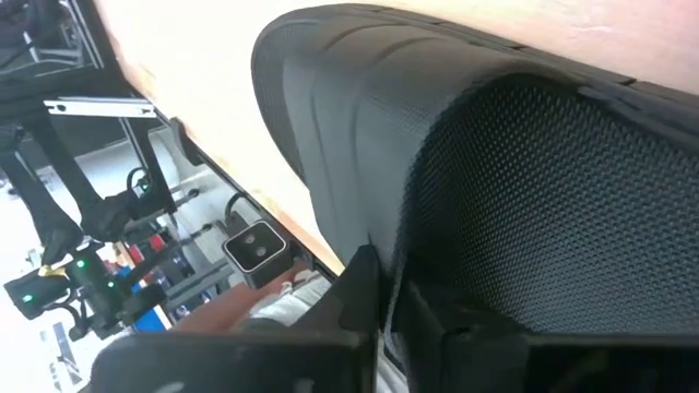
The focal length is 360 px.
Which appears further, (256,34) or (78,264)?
(78,264)

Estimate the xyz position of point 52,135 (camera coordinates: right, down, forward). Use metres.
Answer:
(-0.506, -0.108, 0.597)

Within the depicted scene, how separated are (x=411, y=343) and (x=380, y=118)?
5.4cm

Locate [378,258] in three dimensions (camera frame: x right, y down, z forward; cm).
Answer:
(0.8, 1.6, 9.6)

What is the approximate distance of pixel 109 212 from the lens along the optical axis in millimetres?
644

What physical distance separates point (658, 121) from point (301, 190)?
21.6cm

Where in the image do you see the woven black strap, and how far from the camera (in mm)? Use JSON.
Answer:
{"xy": [524, 197], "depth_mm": 94}

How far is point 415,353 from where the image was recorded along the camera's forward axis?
0.263ft

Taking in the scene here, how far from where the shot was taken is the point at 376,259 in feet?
0.311

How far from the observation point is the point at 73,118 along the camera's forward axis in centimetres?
57.5

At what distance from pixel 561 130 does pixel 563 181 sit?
0.045 ft

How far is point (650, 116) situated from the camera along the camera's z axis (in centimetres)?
7.2

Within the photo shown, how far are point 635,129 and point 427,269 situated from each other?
5.4cm

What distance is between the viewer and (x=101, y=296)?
0.628 m

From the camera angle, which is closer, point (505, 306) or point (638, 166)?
point (638, 166)

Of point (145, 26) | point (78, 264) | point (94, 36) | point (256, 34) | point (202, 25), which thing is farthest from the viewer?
point (78, 264)

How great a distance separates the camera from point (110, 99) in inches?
19.71

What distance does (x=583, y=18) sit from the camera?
0.093m
